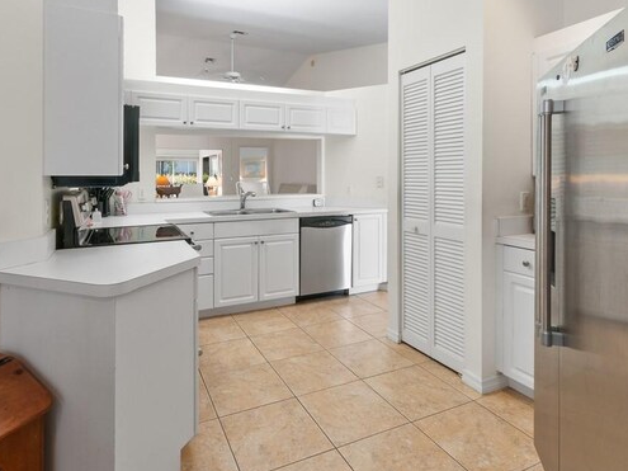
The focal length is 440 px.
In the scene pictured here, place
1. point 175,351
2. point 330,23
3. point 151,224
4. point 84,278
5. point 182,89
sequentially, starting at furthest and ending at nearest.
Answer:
point 330,23 > point 182,89 > point 151,224 > point 175,351 > point 84,278

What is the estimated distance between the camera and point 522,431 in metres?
2.18

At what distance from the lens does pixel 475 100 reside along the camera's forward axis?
2.48 m

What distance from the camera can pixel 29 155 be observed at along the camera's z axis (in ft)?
5.48

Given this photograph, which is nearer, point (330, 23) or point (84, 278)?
point (84, 278)

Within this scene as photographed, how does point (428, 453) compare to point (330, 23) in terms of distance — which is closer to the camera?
point (428, 453)

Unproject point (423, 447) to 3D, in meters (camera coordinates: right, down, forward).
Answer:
(0.50, 0.97, 2.03)

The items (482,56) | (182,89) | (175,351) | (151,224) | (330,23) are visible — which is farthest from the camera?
(330,23)

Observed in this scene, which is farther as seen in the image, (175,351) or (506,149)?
(506,149)

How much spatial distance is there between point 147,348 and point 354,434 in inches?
44.2

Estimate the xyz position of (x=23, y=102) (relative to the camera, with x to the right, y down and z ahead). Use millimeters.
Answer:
(-1111, -510, 1615)

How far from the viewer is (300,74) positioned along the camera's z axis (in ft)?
21.0

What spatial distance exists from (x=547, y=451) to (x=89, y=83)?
2.31 metres

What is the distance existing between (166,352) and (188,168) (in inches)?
123

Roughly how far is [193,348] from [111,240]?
85cm

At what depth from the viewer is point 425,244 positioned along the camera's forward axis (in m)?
2.99

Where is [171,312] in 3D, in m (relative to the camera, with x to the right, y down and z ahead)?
(-0.57, 0.31, 1.70)

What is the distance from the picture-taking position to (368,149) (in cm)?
489

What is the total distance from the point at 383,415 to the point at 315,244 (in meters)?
2.29

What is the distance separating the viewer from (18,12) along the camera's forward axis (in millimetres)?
1582

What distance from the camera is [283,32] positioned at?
5.16m

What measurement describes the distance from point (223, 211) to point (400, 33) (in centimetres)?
243

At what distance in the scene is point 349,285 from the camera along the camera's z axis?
4641 millimetres
